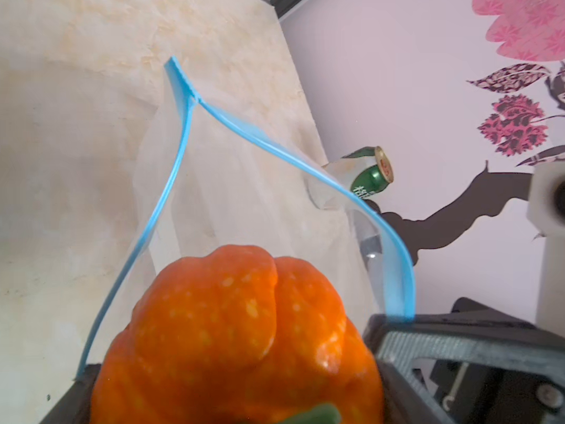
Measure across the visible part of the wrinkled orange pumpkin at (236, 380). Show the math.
Actual span ≈ 6.4 cm
Edges: (97, 380), (380, 380)
Span in pixels = 380 - 97 = 283 px
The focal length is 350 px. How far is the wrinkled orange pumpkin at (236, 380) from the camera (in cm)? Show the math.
Distance = focal length · actual span / span in pixels = 350 · 6.4 / 283 = 7.9 cm
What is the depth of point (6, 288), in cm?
22.0
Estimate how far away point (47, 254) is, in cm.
24.4
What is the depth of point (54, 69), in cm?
29.5
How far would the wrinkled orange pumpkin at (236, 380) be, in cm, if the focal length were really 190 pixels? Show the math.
Distance = focal length · actual span / span in pixels = 190 · 6.4 / 283 = 4.3 cm
